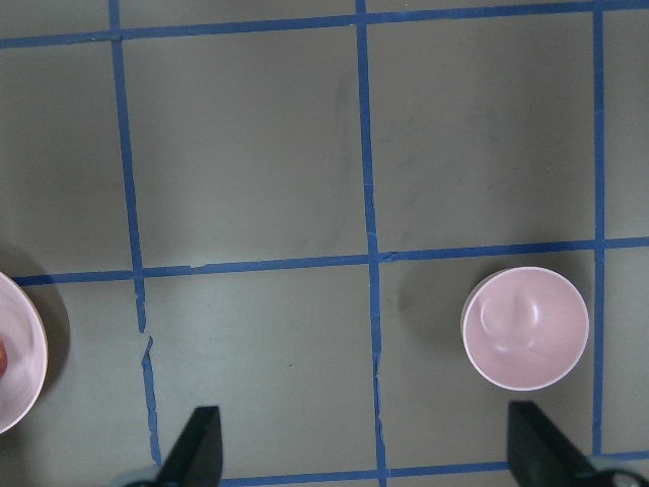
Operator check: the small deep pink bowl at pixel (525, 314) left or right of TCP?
right

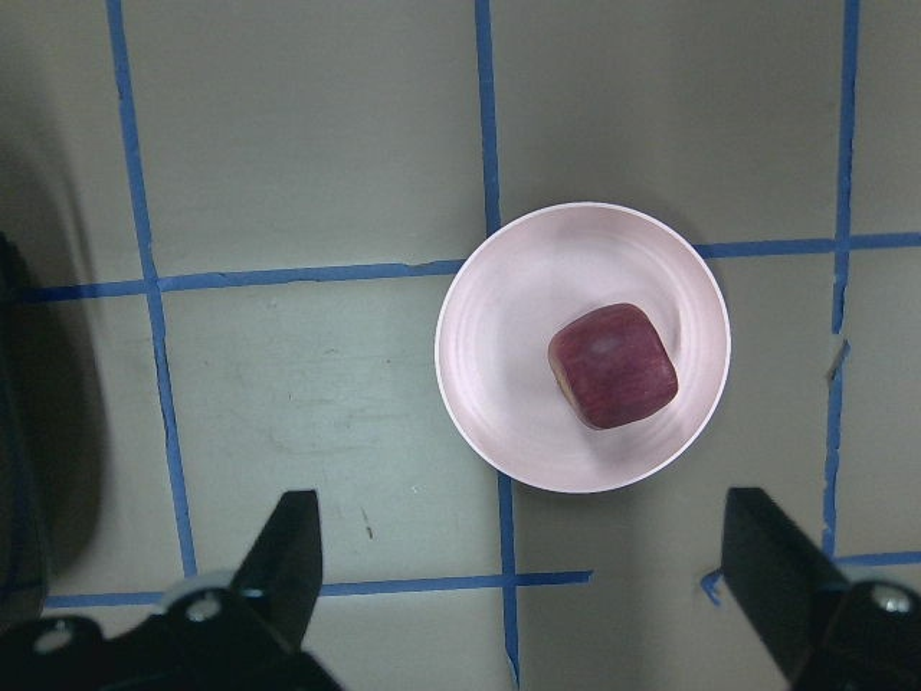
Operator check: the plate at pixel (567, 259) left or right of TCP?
right

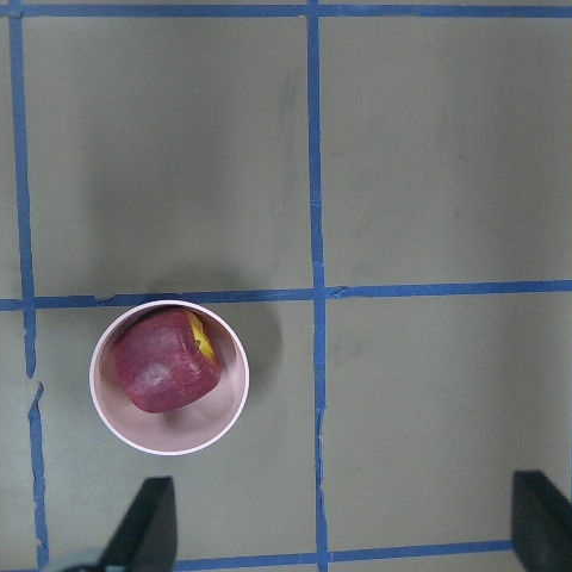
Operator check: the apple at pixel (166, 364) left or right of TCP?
left

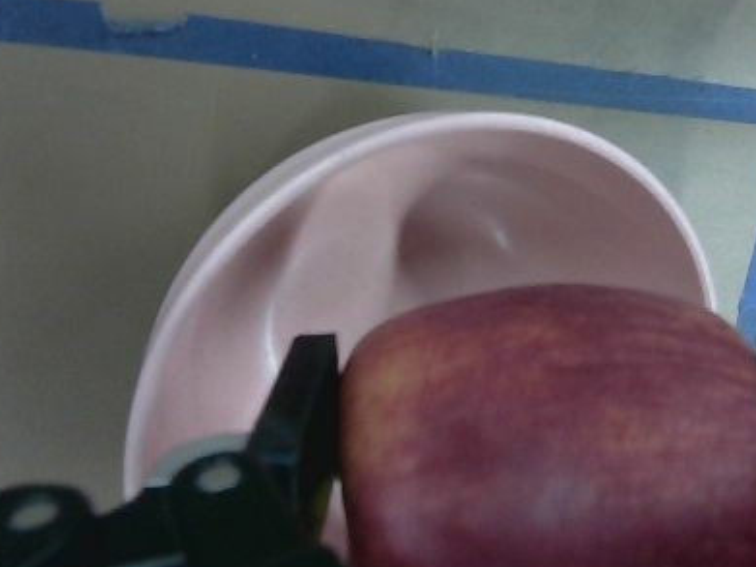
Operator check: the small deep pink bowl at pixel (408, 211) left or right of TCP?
left

